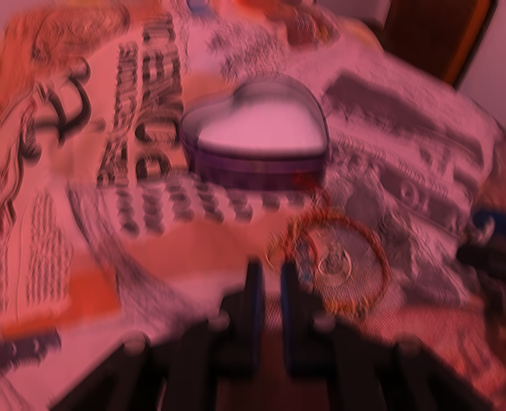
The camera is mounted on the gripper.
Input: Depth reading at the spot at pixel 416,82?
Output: 266 millimeters
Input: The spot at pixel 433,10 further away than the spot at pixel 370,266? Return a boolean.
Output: true
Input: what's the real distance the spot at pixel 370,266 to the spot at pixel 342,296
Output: 25 millimeters
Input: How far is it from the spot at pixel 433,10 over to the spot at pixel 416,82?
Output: 1748 millimeters
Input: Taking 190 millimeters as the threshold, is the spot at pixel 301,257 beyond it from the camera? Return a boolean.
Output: false
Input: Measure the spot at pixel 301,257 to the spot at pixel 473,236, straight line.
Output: 125 millimeters
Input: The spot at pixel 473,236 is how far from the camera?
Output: 143 millimeters
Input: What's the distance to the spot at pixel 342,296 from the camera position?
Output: 130 millimeters
